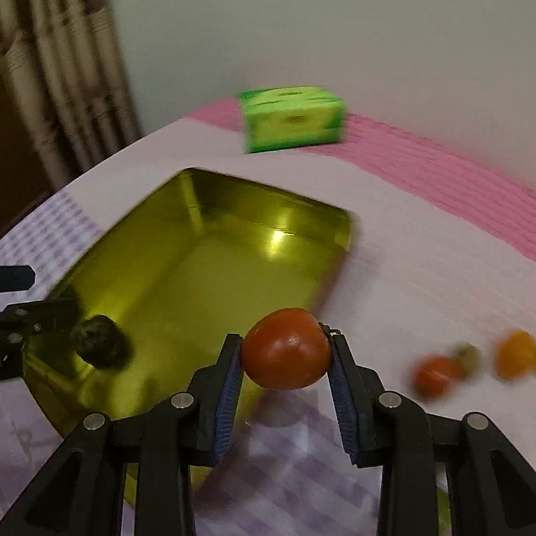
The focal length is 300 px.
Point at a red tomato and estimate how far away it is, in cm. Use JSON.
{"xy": [287, 347], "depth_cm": 10.0}
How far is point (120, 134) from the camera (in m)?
0.955
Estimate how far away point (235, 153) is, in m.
0.367
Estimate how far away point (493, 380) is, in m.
0.168
